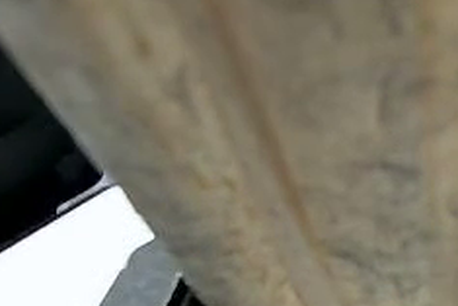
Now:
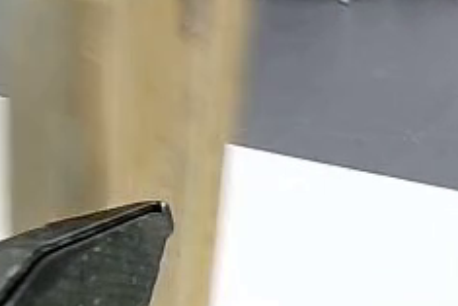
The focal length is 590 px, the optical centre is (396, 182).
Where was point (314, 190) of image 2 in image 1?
out of view
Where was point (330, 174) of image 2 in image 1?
out of view
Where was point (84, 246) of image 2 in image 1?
on the gripper
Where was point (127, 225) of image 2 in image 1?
on the gripper
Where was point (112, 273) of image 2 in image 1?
on the gripper
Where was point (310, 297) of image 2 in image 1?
out of view
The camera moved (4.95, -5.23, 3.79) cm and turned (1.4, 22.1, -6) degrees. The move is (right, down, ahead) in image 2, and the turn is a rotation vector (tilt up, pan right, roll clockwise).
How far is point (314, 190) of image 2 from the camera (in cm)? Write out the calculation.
Match in image 1: out of view, so can't triangulate
Depth ~ 46.8 cm
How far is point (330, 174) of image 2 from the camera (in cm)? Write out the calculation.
Match in image 1: out of view, so can't triangulate
Depth ~ 48.8 cm
